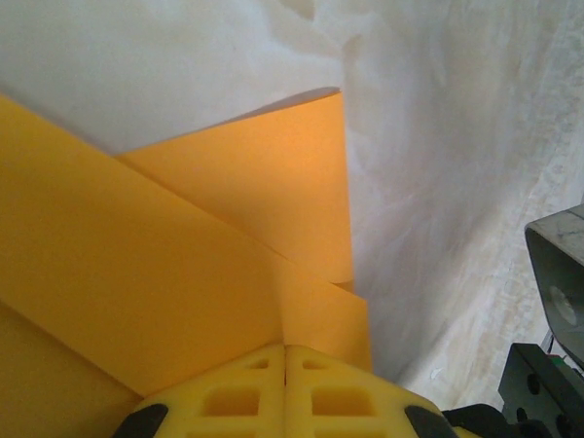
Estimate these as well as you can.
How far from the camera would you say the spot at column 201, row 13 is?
I'd estimate 2.4 inches.
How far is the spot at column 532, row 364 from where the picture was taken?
Approximately 5.1 inches.
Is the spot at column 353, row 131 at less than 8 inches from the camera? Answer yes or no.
yes
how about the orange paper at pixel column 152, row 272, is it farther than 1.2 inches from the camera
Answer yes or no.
yes
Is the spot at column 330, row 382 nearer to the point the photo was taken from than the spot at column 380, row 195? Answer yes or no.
yes
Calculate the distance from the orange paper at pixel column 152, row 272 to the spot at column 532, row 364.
Looks like 5.2 inches.
